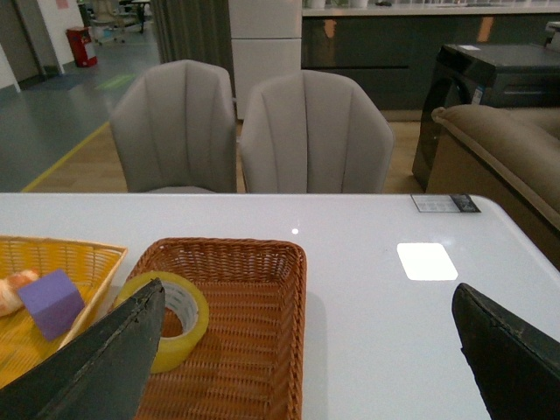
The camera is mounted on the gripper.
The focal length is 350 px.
three-part gripper move to the tape at x=185, y=299 (mm) = left 134 / down 259 / forward 266
the basket at x=241, y=372 forward separation from fingertips along the tool axis (mm) = 196
lateral correction for the basket at x=241, y=372 = left
Aim at the basket at x=241, y=372 image vertical direction = down
